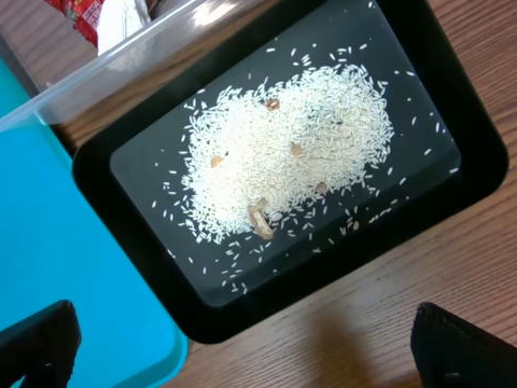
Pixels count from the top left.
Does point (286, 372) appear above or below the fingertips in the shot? below
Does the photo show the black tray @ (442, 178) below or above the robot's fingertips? above
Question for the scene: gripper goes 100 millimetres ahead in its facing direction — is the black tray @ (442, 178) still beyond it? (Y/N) Y
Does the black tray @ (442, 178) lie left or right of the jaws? right
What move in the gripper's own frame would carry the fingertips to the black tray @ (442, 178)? right 159 millimetres, then down 35 millimetres, then forward 190 millimetres
